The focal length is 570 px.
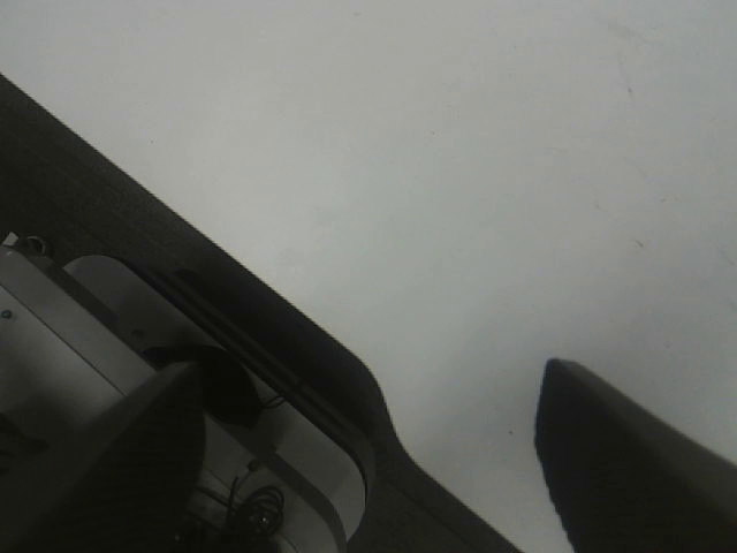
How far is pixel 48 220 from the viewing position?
122.7 cm

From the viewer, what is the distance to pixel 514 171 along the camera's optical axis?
318mm

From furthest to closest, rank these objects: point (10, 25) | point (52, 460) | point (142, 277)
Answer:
point (142, 277) → point (10, 25) → point (52, 460)

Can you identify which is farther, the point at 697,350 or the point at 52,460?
the point at 697,350

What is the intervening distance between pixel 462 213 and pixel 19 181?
1.228 m

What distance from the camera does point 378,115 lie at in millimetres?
331

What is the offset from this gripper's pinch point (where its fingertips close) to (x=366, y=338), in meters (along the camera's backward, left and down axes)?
(-0.201, 0.001, 0.015)

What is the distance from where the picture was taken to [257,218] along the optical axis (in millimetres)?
336

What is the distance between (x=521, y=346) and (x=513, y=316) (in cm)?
1.6

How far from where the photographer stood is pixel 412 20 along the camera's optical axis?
33.3 cm

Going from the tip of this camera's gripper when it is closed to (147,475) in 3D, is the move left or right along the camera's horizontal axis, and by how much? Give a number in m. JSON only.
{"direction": "left", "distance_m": 0.036}

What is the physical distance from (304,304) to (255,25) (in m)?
0.170

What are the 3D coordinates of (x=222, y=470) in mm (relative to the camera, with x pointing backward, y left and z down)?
(-546, 137, 203)

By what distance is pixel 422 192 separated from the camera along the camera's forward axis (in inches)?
12.72

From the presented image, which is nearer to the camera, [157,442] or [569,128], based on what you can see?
[157,442]

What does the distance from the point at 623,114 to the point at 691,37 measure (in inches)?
2.14

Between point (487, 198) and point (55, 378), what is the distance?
0.435 meters

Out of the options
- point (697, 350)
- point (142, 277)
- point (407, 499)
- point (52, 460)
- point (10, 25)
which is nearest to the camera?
point (52, 460)

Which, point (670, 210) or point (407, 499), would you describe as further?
point (407, 499)

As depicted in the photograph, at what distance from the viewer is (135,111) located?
35.3 cm

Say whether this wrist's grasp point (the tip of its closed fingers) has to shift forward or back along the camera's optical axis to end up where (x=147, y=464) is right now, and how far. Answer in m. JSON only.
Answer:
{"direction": "back", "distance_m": 0.027}

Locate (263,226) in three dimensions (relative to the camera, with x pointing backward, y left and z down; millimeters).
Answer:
(-335, 61, -16)

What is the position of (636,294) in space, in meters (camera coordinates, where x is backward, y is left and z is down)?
(-0.304, -0.140, 0.021)

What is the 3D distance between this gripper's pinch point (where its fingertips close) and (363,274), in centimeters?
20.5

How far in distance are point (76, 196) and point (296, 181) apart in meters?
1.056

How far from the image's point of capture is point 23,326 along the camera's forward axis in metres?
0.540

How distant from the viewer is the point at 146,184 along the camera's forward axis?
0.349m
